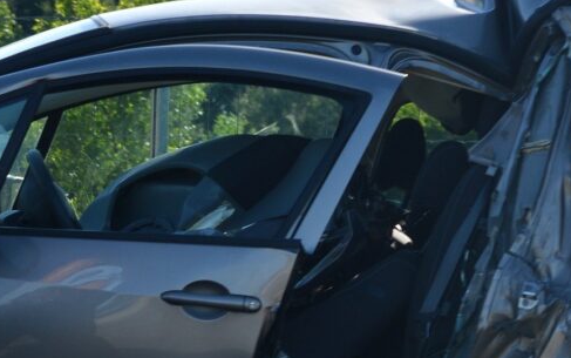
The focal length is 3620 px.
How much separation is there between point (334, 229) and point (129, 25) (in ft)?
2.63

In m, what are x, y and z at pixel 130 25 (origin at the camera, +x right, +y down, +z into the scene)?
(-0.42, -0.42, 9.88)

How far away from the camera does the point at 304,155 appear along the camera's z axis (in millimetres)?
9794

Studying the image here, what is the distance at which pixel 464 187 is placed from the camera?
972cm

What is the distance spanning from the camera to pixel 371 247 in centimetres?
1020

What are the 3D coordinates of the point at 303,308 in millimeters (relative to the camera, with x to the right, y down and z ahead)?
(48, 355, 9966)

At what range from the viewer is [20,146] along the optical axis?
9.60 metres

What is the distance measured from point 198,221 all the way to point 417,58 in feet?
2.41

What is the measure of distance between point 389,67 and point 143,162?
0.73m

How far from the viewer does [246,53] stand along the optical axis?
961 centimetres

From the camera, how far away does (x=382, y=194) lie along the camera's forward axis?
1036cm

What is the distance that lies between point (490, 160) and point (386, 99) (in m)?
0.36

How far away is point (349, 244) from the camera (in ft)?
32.8

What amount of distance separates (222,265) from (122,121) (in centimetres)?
86

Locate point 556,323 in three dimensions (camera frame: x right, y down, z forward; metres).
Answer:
(0.70, 0.37, 9.42)

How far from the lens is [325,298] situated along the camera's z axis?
9991 millimetres

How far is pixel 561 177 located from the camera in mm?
9523

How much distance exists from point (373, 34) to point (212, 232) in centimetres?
72
